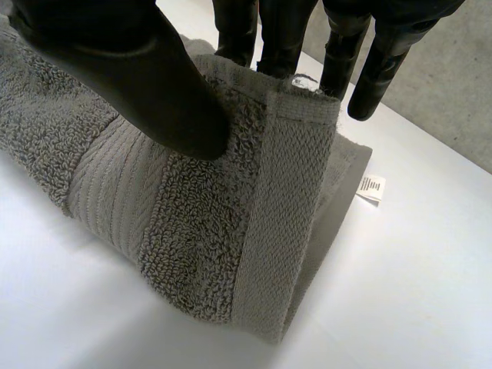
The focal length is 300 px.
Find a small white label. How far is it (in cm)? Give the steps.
Pixel: (371, 187)
Opposite edges: (359, 182), (383, 192)
Apparent size = sqrt((383 - 359)^2 + (192 - 182)^2) = 26 px
Real size ≈ 2.7 cm
Distance from the camera = focal length * real size / apparent size = 300 * 2.7 / 26 = 31.2 cm
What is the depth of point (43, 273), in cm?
14.5
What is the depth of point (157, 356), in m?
0.135
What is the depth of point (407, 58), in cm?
57.0
